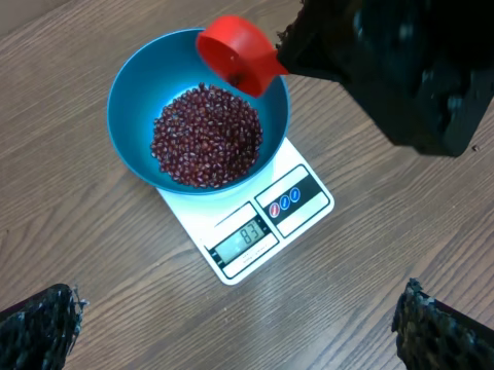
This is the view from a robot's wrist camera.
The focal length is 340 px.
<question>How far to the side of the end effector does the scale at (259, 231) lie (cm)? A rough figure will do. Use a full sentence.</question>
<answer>The side-to-side move that centers the gripper on the scale at (259, 231) is 2 cm right.</answer>
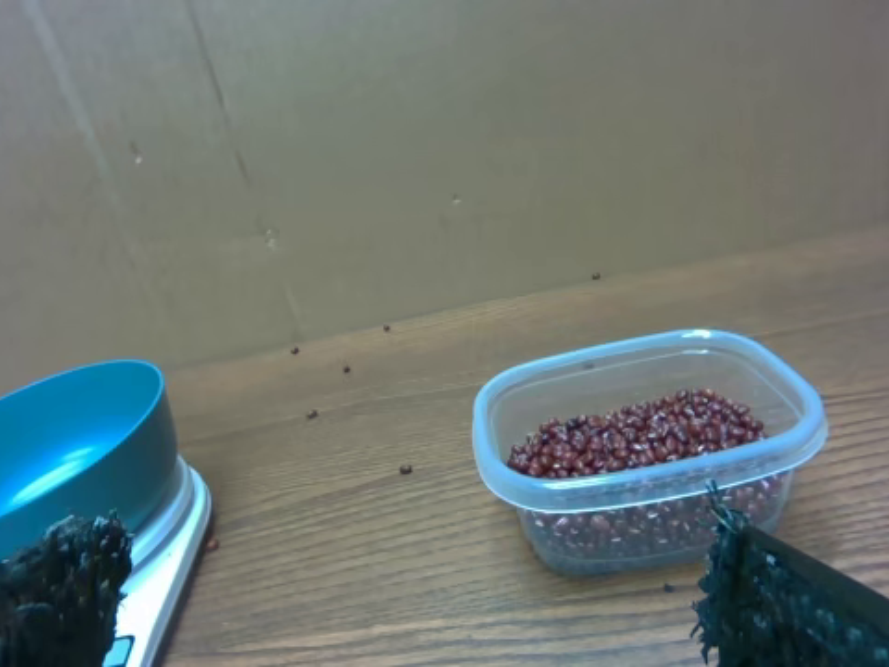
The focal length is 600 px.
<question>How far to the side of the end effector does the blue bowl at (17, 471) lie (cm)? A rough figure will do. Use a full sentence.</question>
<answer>The side-to-side move that centers the gripper on the blue bowl at (17, 471) is 28 cm left.</answer>
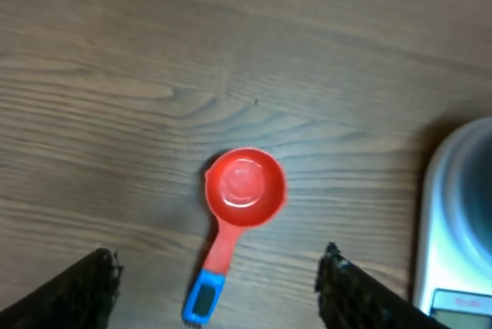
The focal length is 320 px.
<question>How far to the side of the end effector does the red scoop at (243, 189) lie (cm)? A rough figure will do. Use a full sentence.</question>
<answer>The side-to-side move that centers the gripper on the red scoop at (243, 189) is 2 cm right.</answer>
